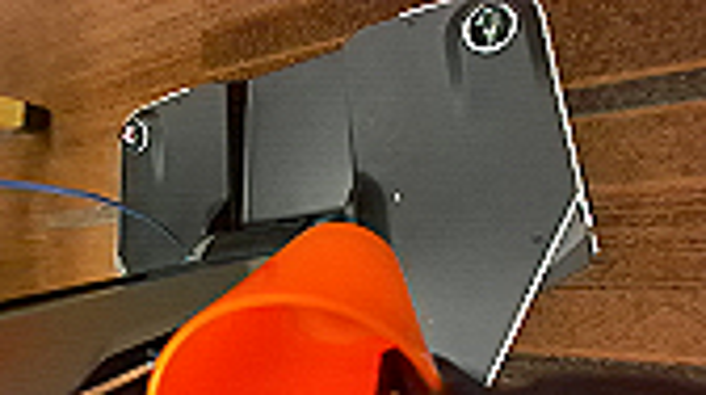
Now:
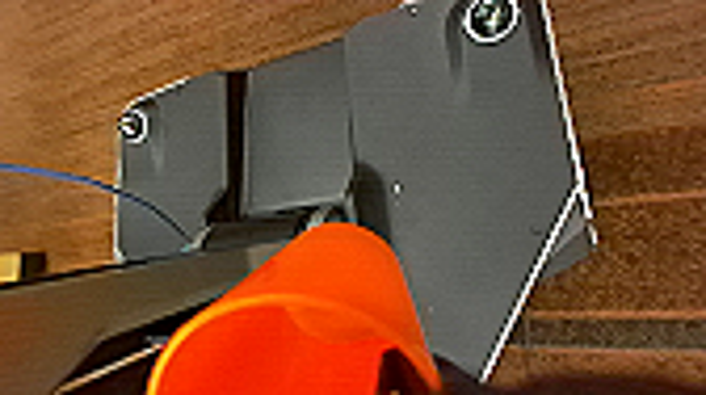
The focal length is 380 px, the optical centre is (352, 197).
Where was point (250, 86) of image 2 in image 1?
[250, 95]
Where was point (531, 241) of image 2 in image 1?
[532, 250]
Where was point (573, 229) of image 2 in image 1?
[573, 238]
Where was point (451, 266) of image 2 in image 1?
[453, 276]
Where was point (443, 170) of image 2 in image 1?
[443, 179]
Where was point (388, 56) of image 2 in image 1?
[388, 66]
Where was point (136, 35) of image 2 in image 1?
[137, 45]
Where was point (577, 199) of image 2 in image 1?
[577, 208]
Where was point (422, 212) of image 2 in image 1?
[423, 221]
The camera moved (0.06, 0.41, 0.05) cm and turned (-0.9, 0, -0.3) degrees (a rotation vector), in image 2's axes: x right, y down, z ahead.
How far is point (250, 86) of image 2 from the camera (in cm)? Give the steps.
In image 1: (250, 95)
Lens distortion: small
Corrected for the turn = (250, 95) rotated by (0.9, 0, 0.3) degrees = (250, 88)
Parallax in y = 88 − 86 = 2 px, too small to triangulate
Depth by eye ≈ 59.6 cm
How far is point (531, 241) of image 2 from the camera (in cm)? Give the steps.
In image 1: (532, 250)
Lens distortion: small
Corrected for the turn = (532, 250) rotated by (0.9, 0, 0.3) degrees = (531, 245)
Parallax in y = 245 − 241 = 4 px, too small to triangulate
Depth by eye ≈ 36.6 cm
